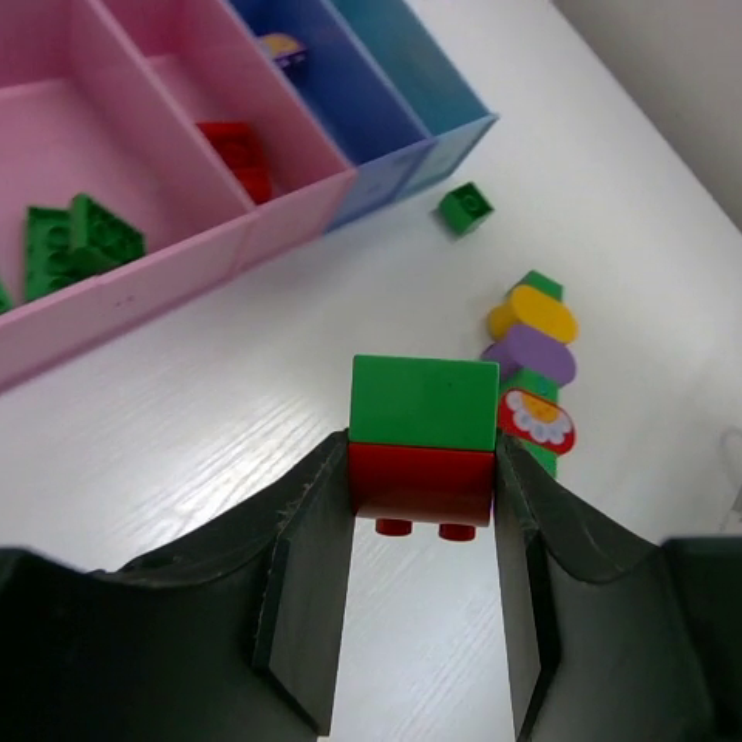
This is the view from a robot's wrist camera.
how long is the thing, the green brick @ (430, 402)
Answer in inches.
1.3 inches
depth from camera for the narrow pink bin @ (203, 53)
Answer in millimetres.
402 millimetres
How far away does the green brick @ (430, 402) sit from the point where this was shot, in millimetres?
131 millimetres
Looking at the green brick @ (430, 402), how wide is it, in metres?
0.019 metres
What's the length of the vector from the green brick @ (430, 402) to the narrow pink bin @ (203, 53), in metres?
0.385 metres
